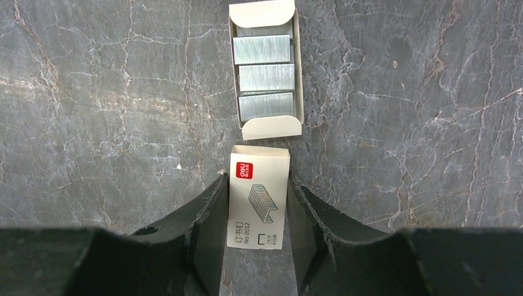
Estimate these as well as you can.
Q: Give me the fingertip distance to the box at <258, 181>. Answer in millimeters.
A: ~15 mm
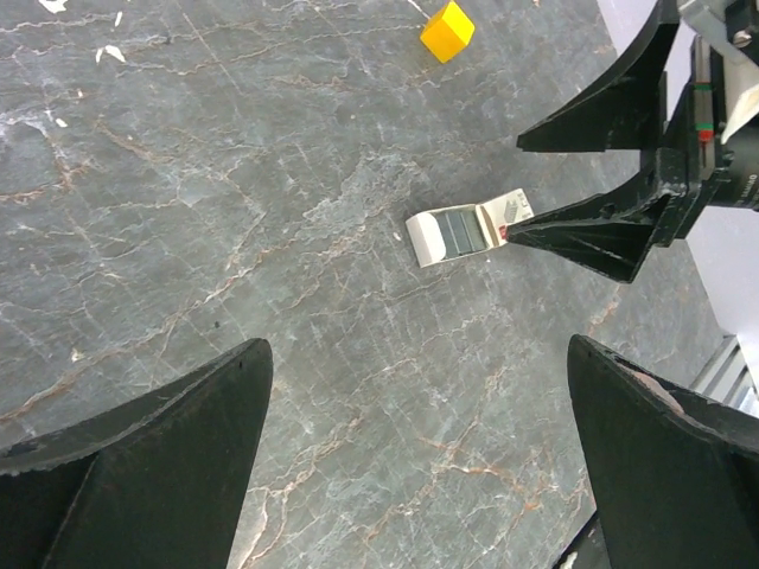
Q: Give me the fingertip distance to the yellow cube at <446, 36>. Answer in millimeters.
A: ~280 mm
